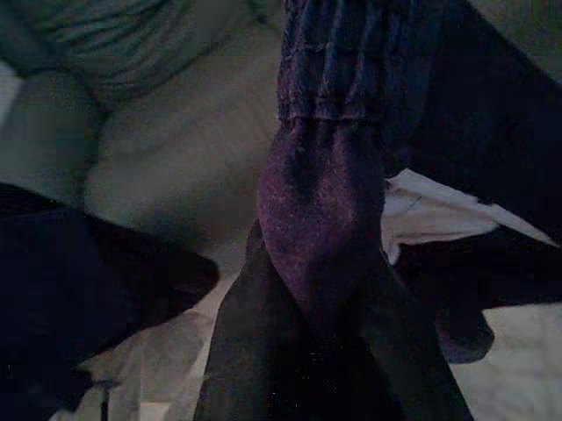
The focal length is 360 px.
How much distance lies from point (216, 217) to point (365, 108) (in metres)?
0.61

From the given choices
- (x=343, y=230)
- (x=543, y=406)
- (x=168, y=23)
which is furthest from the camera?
(x=168, y=23)

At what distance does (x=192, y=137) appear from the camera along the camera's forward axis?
2.026 ft

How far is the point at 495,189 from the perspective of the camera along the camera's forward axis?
11.4 centimetres

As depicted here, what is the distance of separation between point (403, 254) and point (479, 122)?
0.216 feet

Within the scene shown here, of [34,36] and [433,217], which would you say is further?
[34,36]

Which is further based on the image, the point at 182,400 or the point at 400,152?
the point at 182,400

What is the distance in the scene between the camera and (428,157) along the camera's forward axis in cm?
9.8

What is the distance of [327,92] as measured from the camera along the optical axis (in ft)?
0.21

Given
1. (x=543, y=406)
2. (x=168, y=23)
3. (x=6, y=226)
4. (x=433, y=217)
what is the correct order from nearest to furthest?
(x=433, y=217), (x=6, y=226), (x=543, y=406), (x=168, y=23)

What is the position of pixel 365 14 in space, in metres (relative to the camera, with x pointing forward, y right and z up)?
(0.066, 0.016, 0.037)

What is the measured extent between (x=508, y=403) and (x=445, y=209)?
2.224 feet

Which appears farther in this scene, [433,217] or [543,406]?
[543,406]

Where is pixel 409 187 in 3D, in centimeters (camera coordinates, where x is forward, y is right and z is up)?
(10.5, 3.8, 0.7)

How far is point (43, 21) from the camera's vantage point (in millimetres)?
813

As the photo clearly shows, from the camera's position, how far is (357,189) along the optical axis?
59 millimetres

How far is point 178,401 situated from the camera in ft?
2.74

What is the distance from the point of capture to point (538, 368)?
2.010ft

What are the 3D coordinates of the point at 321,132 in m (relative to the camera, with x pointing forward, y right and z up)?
(0.066, 0.007, 0.015)

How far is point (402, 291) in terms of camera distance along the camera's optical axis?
6.3 cm

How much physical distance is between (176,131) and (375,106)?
634mm

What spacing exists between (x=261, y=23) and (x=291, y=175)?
0.84 metres
